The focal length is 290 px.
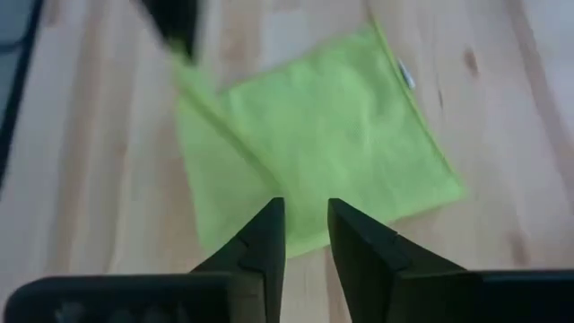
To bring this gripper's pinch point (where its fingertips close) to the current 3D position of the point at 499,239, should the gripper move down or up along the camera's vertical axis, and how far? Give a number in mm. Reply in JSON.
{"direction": "down", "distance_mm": 34}

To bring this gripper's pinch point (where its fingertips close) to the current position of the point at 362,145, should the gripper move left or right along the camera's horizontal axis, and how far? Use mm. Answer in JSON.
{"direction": "right", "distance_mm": 50}

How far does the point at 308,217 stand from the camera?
222mm

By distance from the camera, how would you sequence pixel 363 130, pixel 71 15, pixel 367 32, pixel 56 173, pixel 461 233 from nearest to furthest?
pixel 461 233, pixel 363 130, pixel 367 32, pixel 56 173, pixel 71 15

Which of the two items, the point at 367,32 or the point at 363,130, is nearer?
the point at 363,130

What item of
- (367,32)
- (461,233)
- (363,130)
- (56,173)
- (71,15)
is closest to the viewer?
(461,233)

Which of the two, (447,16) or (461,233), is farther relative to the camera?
(447,16)

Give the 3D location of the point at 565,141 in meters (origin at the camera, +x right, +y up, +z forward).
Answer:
(0.195, 0.013, 0.202)

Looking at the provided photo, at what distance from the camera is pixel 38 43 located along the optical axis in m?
0.339

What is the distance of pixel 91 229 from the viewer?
256mm

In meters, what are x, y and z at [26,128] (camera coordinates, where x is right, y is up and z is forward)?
(-0.273, 0.033, 0.305)

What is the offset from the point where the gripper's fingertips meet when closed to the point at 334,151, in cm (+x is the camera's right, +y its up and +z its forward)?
(2.8, 2.6, 12.3)

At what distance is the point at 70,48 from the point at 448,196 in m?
0.408

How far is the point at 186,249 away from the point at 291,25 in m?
0.219

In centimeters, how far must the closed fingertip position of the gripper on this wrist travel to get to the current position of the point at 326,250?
11.6

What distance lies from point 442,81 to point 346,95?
7.6cm

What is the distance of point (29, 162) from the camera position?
0.956 feet

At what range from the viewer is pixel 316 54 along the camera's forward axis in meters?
0.260

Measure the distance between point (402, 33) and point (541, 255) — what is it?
0.192 m

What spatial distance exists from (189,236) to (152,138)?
0.326 ft

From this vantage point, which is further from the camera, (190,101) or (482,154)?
(190,101)

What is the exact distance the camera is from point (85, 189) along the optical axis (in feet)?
0.884

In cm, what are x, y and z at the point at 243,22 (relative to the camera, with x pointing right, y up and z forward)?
(-4.1, 13.5, 28.6)

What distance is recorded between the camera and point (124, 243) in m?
0.247

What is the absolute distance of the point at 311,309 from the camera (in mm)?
205

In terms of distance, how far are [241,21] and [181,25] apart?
13.7cm

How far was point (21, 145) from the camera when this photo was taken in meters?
0.299
